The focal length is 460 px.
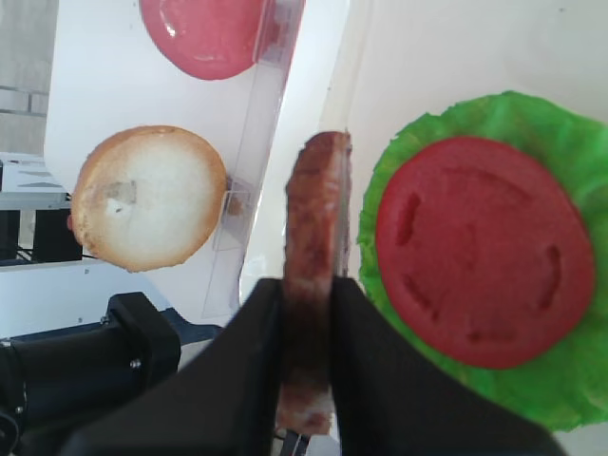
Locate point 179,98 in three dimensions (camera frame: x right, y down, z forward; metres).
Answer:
(-0.104, -0.093, 0.378)

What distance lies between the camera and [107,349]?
0.404 meters

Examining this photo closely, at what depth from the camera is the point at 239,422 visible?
5.9cm

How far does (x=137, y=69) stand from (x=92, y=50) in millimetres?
108

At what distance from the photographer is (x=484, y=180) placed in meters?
0.165

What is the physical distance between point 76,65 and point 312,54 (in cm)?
39.8

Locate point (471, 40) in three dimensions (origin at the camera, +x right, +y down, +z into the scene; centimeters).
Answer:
(7.1, -7.4, 20.1)

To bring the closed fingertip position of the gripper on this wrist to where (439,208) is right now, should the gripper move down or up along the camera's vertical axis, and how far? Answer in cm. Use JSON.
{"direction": "up", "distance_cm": 2.7}

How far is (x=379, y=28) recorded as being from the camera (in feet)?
0.774

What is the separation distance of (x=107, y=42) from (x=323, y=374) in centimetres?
46.4

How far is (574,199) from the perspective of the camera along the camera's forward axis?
0.499 ft

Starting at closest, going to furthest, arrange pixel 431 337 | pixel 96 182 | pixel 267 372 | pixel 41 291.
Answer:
pixel 267 372 → pixel 431 337 → pixel 96 182 → pixel 41 291

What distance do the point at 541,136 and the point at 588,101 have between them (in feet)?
0.090

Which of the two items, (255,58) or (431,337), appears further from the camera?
(255,58)

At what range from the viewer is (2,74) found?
3012 mm

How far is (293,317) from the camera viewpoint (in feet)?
0.361

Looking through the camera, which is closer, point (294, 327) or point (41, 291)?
point (294, 327)

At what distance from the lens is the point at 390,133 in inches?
9.13

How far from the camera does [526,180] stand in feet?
0.508

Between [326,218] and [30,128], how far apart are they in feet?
11.616

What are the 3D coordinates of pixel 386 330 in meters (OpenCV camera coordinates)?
(0.015, 0.023, 0.090)

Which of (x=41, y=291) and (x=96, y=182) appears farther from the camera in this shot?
(x=41, y=291)

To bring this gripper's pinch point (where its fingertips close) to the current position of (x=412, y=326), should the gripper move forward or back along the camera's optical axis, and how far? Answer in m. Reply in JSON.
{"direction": "forward", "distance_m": 0.066}

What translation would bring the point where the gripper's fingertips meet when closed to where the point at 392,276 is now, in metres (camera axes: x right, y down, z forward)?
(0.037, 0.002, 0.073)

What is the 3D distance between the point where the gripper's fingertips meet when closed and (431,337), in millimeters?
81

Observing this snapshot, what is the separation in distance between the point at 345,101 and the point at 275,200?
69mm

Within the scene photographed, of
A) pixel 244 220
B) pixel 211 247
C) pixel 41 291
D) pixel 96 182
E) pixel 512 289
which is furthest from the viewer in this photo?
pixel 41 291
